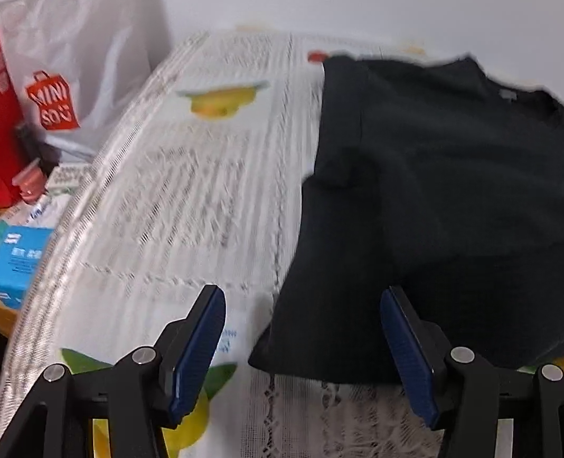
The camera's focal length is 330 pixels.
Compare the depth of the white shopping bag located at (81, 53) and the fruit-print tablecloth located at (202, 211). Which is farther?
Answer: the white shopping bag
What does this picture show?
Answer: It shows a robot gripper above a table where a piece of dark clothing is spread out on a patterned tablecloth.
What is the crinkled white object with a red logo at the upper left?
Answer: A plastic bag
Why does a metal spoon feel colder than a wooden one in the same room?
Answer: Metal conducts heat away from your hand faster than wood does.
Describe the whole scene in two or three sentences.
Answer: A dark garment lies partly folded on a table covered with a pale, patterned cloth printed with yellow fruit and green leaves. Two black gripper fingers reach in from the bottom edge. At the left, beyond the table, there is a white plastic bag along with some red and blue items.
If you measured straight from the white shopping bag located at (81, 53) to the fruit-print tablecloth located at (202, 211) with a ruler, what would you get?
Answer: approx. 0.332 m
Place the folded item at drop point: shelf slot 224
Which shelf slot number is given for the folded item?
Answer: Slot 224
